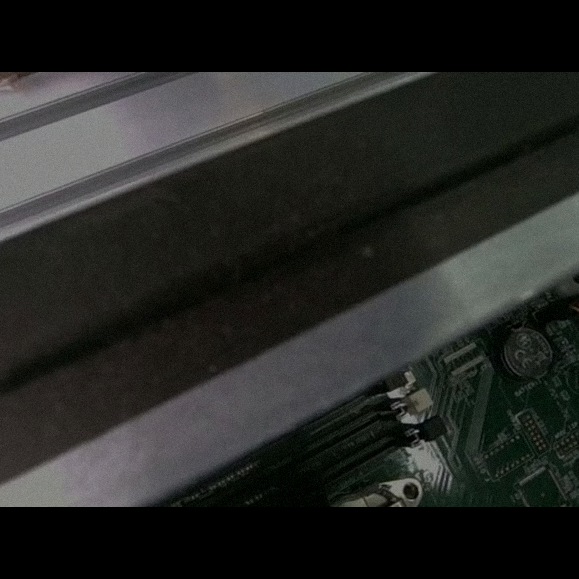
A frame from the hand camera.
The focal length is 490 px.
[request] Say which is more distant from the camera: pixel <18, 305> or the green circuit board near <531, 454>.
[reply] the green circuit board near <531, 454>
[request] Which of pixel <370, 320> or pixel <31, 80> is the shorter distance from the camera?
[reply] pixel <370, 320>
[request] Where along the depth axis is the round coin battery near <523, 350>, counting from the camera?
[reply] 8 in
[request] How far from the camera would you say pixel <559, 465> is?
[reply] 7 in
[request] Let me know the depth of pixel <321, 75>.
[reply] 9 in
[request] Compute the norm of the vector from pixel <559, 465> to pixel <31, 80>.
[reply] 11 in
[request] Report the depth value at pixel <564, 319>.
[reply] 8 in
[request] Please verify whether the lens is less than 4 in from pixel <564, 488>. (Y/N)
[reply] N
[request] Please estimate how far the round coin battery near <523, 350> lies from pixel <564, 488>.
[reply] 2 in
